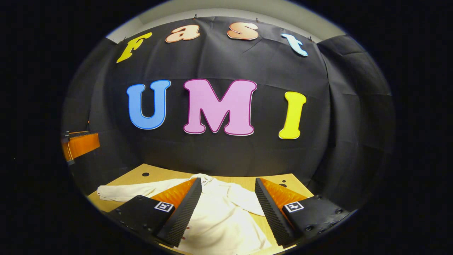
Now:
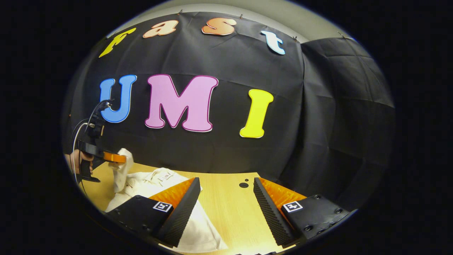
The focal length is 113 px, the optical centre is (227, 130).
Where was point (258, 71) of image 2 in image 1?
[289, 74]
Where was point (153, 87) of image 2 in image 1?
[191, 92]
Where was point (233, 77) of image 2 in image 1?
[269, 80]
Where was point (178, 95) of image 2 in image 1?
[219, 99]
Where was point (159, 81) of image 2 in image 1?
[196, 86]
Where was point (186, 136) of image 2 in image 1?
[227, 141]
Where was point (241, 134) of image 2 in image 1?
[280, 136]
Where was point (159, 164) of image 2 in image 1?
[196, 170]
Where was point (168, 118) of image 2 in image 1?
[209, 123]
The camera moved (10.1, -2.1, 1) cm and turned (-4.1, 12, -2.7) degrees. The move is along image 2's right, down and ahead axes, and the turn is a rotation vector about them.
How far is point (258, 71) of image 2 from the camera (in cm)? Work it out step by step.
Same point in image 1: (289, 74)
Lens distortion: too large to triangulate
Estimated depth ≈ 58.5 cm
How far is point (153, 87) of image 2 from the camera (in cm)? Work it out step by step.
Same point in image 1: (191, 92)
Lens distortion: too large to triangulate
Estimated depth ≈ 46.4 cm
